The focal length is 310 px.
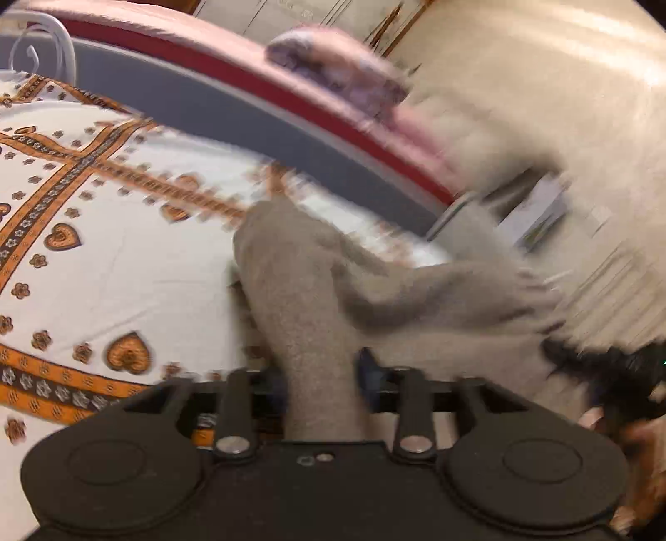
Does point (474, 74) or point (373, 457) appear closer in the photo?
point (373, 457)

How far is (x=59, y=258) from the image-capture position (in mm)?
133

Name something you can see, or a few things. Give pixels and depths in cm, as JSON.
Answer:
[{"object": "grey-brown fleece pants", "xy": [300, 291], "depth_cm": 15.0}]

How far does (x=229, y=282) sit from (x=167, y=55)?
85.2cm

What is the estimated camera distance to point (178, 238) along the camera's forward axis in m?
0.210

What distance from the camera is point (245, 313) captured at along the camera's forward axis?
0.202 metres

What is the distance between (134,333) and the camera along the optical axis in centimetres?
14.2

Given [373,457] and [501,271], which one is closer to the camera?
[373,457]

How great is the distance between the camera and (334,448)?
0.200 ft

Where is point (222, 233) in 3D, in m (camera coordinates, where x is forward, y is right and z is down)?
(0.244, -0.085, -0.040)

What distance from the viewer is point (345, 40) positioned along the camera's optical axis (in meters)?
1.041

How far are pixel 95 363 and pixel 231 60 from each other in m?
0.901

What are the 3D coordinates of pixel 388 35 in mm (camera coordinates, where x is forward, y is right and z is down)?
(2669, 716, -2825)

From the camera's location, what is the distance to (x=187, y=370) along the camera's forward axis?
148 millimetres

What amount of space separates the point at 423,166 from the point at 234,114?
725 millimetres

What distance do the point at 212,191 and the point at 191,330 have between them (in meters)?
0.162

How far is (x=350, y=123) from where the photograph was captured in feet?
2.988

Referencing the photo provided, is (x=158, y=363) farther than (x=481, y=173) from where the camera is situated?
No
